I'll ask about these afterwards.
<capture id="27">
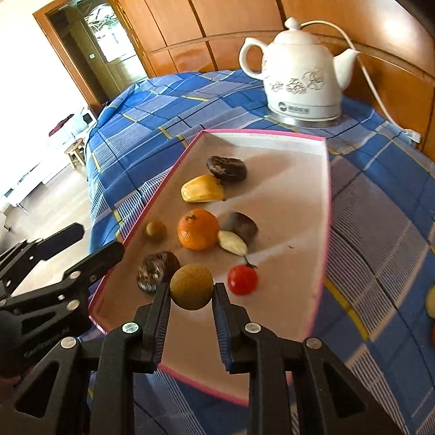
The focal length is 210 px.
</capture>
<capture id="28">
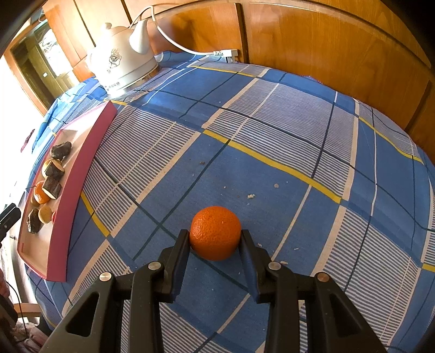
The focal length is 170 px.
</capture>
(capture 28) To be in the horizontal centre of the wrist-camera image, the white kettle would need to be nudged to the right.
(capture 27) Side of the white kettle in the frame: right.
